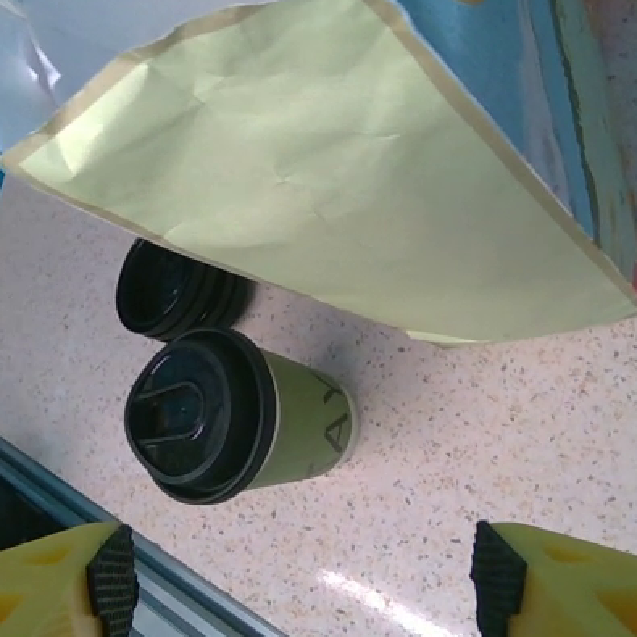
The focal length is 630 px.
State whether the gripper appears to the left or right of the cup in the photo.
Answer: right
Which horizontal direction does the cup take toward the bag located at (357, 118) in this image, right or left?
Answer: right
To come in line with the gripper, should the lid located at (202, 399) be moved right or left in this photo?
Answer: right
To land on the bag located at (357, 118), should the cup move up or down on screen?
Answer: up
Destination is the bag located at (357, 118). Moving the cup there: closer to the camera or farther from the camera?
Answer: closer
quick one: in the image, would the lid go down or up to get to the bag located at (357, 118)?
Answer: up
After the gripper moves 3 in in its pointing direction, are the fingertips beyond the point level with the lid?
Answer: no
